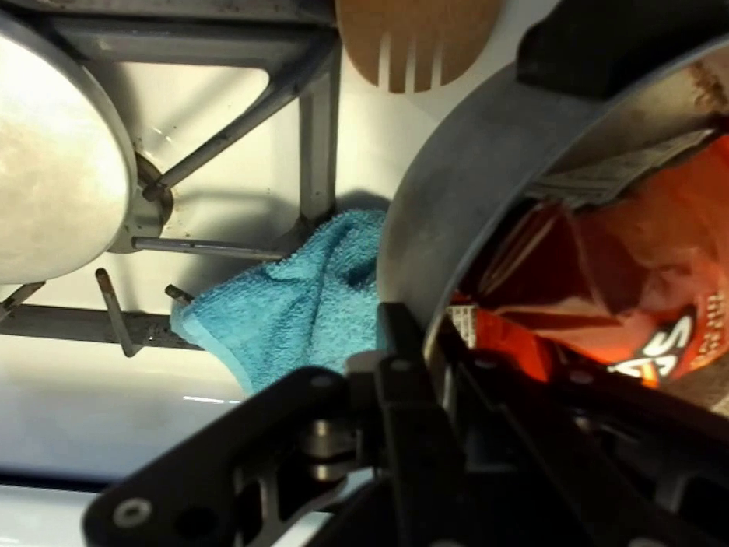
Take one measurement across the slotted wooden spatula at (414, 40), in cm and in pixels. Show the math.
Real size ≈ 6.0 cm
Endpoints: (341, 40), (488, 40)
Size in pixels = 488 - 341 = 147 px
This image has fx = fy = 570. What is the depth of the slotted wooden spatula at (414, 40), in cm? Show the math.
Depth = focal length × real size / size in pixels = 570 × 6.0 / 147 = 23.3 cm
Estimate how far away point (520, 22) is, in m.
0.24
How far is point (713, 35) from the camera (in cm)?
11.8
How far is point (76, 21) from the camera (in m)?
0.24
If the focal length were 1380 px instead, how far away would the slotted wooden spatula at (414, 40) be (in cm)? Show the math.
Depth = focal length × real size / size in pixels = 1380 × 6.0 / 147 = 56.3 cm
